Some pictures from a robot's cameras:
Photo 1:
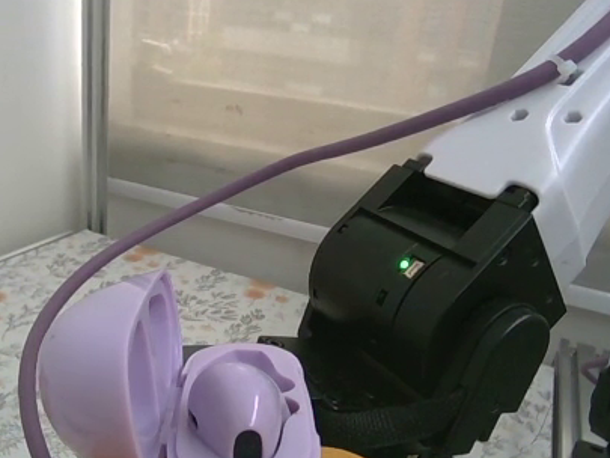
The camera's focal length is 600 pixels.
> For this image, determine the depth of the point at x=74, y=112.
93.4 cm.
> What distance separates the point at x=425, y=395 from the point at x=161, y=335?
14.1 cm.
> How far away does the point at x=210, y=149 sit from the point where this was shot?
94.8 cm.
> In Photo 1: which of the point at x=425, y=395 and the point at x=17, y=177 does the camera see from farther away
The point at x=17, y=177.
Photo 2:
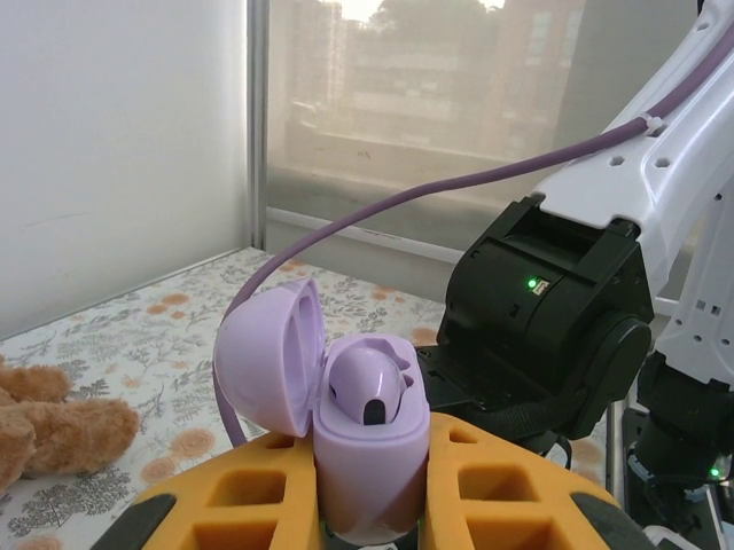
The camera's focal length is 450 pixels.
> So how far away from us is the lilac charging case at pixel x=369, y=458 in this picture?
6.9 cm.
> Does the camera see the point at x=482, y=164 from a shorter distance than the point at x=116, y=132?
No.
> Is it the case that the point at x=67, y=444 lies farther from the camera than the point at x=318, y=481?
Yes.
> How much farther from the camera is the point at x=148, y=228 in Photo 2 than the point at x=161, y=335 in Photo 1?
71.0 cm.
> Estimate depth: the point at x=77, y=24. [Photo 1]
88.9 cm.
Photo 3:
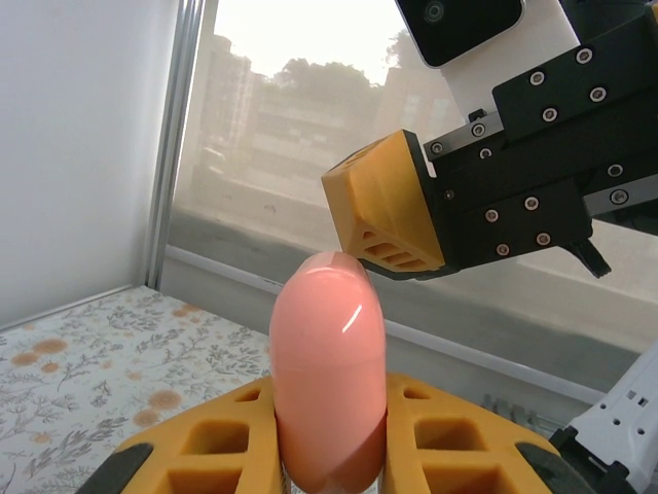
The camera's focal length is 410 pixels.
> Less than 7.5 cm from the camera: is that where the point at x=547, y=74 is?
No.
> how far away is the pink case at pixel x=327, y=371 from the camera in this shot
6.6 cm.
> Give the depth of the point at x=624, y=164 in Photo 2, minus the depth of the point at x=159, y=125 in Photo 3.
-62.2 cm.
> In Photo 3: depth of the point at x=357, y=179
12.1 cm.
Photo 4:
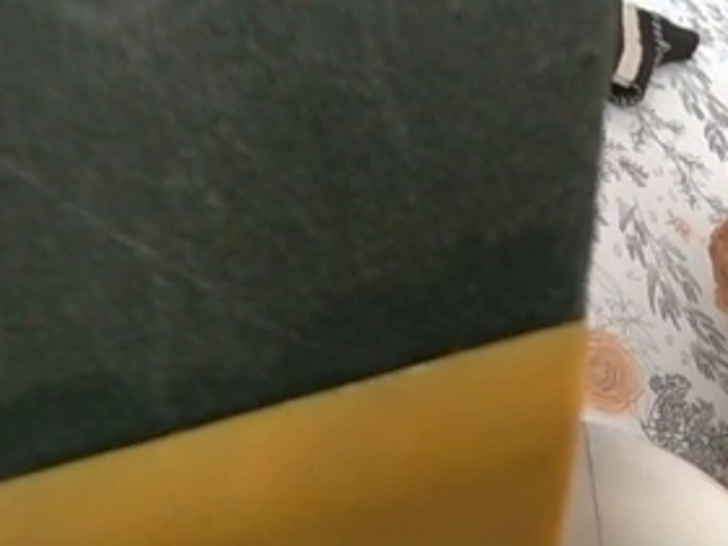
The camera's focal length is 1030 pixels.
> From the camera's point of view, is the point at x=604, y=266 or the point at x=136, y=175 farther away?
The point at x=604, y=266.
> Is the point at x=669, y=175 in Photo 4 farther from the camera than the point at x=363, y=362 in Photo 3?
Yes.
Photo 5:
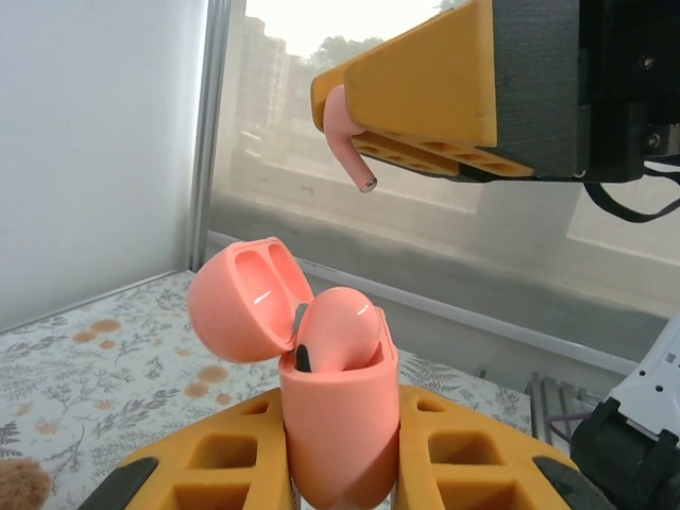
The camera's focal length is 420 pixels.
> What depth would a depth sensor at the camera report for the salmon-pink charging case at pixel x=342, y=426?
6.6 cm.
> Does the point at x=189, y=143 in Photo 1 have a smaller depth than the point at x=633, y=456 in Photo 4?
No.
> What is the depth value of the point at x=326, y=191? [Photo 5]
86.4 cm.
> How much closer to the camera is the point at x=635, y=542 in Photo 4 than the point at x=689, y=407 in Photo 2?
31.6 cm.
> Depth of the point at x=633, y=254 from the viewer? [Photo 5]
69.3 cm.
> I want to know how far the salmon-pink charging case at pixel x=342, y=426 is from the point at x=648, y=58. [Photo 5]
13.2 cm.
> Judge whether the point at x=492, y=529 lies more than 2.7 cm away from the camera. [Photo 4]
Yes.
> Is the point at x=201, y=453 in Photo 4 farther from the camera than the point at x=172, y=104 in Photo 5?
No.
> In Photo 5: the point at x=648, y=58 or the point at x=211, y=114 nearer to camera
The point at x=648, y=58.
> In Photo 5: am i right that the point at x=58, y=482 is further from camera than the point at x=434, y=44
Yes.
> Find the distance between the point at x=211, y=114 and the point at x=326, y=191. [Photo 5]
28.2 cm.
